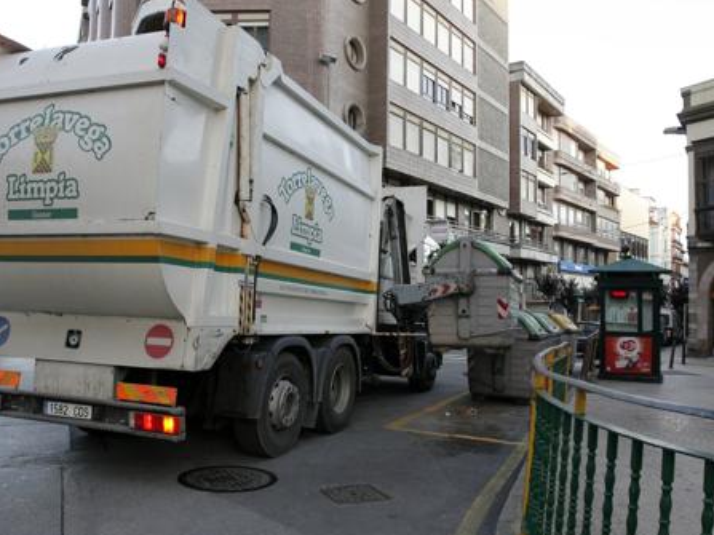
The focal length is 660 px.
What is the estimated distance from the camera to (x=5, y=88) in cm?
575

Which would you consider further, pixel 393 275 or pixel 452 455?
pixel 393 275

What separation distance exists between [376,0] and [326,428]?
2747 centimetres

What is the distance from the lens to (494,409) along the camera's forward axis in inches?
406

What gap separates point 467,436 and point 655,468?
2.48 m

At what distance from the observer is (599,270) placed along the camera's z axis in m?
14.8

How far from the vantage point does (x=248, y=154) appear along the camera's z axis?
5893 mm

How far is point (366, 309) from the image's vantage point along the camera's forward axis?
9251mm

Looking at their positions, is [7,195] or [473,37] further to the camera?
[473,37]

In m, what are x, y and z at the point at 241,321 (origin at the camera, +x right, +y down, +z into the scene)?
(-1.02, 0.48, 5.92)

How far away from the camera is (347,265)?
8481 millimetres

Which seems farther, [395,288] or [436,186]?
[436,186]

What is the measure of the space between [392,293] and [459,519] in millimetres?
5246

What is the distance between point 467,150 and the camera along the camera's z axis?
3765cm

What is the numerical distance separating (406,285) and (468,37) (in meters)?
31.6

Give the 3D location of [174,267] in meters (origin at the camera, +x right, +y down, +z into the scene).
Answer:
(-1.41, 0.00, 5.19)

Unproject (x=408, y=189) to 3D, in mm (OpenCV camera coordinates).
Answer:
(871, -1323, 11216)

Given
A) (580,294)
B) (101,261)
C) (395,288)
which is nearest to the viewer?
(101,261)

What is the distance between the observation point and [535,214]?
162ft

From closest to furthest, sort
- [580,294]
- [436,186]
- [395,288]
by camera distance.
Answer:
[395,288]
[436,186]
[580,294]

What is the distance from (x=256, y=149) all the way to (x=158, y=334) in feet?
6.03

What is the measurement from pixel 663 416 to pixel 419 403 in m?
3.70

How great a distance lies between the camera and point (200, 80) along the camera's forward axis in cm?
546
